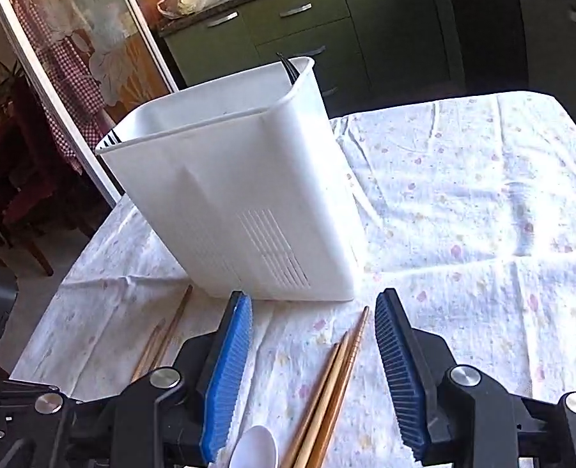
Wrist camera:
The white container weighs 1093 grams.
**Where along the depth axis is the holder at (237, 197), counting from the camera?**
8.7 inches.

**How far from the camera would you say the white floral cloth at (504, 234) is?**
10.4 inches.

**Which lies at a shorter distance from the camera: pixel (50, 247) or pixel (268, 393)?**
Pixel (268, 393).

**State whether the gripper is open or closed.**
The gripper is open, with its two blue-tipped fingers apart.

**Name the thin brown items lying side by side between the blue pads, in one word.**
Sticks

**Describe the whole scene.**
A white plastic container stands on a table covered with a pale floral cloth, and several thin brown sticks lie on the cloth near it. Two dark gripper fingers with blue pads reach in from the bottom of the view. Dark green drawers or cabinets and a red checked fabric can be seen in the background.

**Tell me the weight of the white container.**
The white container weighs 1093 grams.

